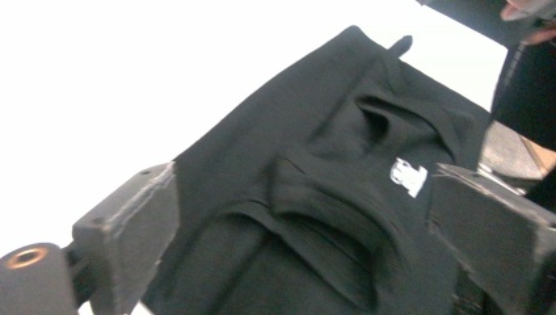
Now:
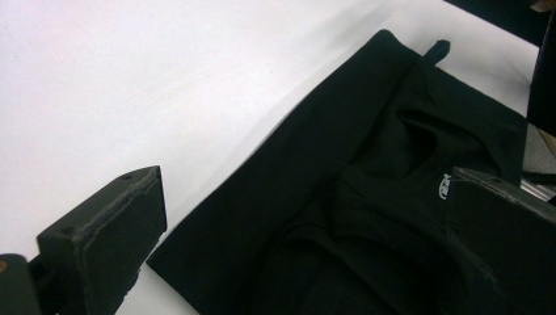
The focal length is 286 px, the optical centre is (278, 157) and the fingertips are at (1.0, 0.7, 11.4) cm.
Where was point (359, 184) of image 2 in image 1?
[304, 162]
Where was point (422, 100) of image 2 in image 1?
[382, 88]
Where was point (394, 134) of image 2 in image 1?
[349, 119]
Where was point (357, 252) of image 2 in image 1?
[296, 229]
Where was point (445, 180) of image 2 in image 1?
[397, 163]
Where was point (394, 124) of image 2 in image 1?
[350, 109]
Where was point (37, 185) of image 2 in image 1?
out of view
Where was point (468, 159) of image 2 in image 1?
[421, 144]
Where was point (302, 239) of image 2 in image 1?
[240, 215]
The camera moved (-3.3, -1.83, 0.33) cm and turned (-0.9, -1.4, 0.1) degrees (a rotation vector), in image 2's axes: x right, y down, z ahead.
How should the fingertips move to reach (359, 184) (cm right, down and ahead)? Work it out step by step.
Match in image 1: (304, 162)
Lens distortion: small
Corrected for the turn = (304, 162) rotated by (0.9, 1.4, -0.1) degrees = (311, 157)
Shift in x = 311 - 359 = -48 px
Pixels from centre = 311 - 278 = 33 px
Depth = (focal length * move right - pixels from centre * move ahead) / shift = (286 * (-3.3) - 33 * 0.33) / (-48) = (-943.8 - 10.89) / (-48) = -954.69 / (-48) = 19.9 cm
Right of the camera = (x - centre x) * depth / focal length = (359 - 278) * 19.9 / 286 = 5.6 cm
Down from the camera = (y - centre y) * depth / focal length = (184 - 157) * 19.9 / 286 = 1.9 cm
From the fingertips = (right, down, depth) - fingertips = (5.6, 1.9, 19.9) - (1.0, 0.7, 11.4) = (4.6, 1.2, 8.5) cm
Between the fingers? no
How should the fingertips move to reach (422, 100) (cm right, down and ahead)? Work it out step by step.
Match in image 1: (382, 88)
Lens distortion: small
Corrected for the turn = (382, 88) rotated by (0.9, 1.4, -0.1) degrees = (390, 82)
Shift in x = 390 - 422 = -32 px
Pixels from centre = 390 - 278 = 112 px
Depth = (focal length * move right - pixels from centre * move ahead) / shift = (286 * (-3.3) - 112 * 0.33) / (-32) = (-943.8 - 36.96) / (-32) = -980.76 / (-32) = 30.6 cm
Right of the camera ≈ 15.6 cm
Down from the camera ≈ -6.2 cm
From the fingertips = (right, down, depth) - fingertips = (15.6, -6.2, 30.6) - (1.0, 0.7, 11.4) = (14.6, -6.9, 19.2) cm
Between the fingers? no
